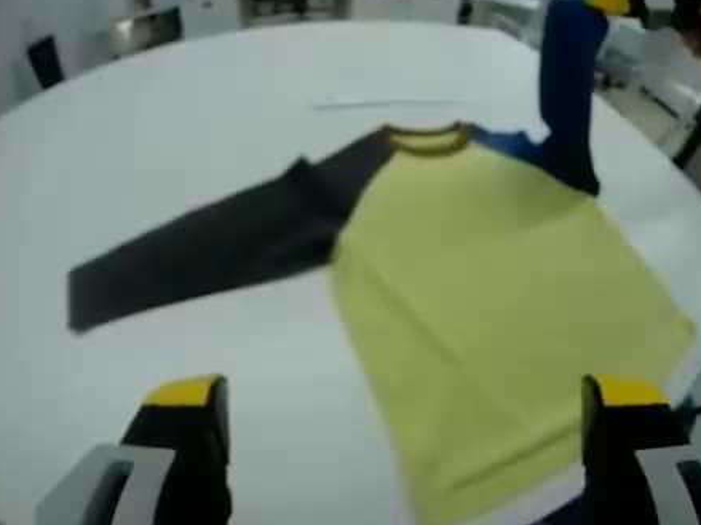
> Given 200 millimeters, is the garment at 494,286 nearer the camera than that? True or false?
false
> distance camera the blue sleeve at 569,86
284 millimeters
> How much extra distance from the camera does the white bench at 182,134 have compared with pixel 422,206?
97 millimeters
> Is the dark sleeve at 198,262 in front of pixel 629,40, as seen from the camera? True or false?
true
> How far off is pixel 451,112 from whoever took this picture?
500 millimeters
> Please tell me the depth of pixel 154,99 as seen from the camera.
546 millimeters
> Tell me whether pixel 554,340 is closer to the camera than pixel 645,104. True or false?
true
